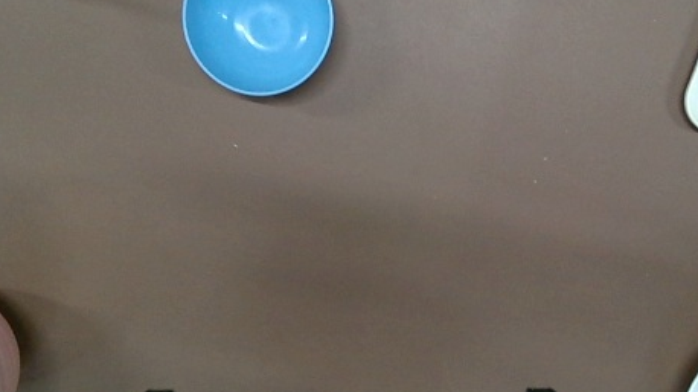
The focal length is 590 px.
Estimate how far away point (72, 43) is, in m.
0.572
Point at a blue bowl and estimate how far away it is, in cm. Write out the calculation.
Position in the image: (258, 17)
Edge pixels: (183, 18), (332, 18)
Size in pixels = 332 - 183 = 149 px
Actual size: about 13.3 cm
Distance = focal length * actual size / size in pixels = 590 * 13.3 / 149 = 52.7 cm
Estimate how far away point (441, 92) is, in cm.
57.5
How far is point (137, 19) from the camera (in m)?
0.567
